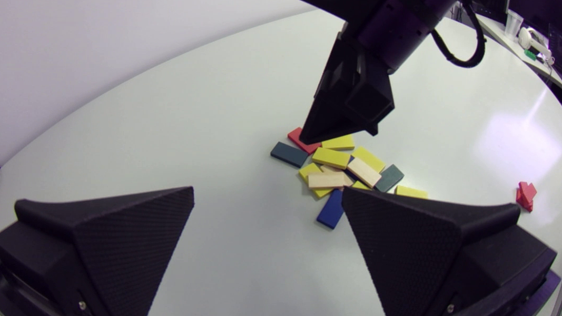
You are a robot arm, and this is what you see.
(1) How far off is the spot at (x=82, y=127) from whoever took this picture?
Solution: 35.4 cm
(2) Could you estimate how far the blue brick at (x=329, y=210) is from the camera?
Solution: 24.4 cm
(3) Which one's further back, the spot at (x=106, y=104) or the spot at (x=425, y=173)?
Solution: The spot at (x=106, y=104)
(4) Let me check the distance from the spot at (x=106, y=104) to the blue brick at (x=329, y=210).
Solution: 46.9 cm
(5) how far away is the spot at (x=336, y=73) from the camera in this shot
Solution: 15.6 cm
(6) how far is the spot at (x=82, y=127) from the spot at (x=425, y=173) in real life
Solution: 59.1 cm
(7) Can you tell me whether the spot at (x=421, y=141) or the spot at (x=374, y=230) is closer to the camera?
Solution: The spot at (x=374, y=230)
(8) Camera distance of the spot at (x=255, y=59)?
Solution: 44.5 cm
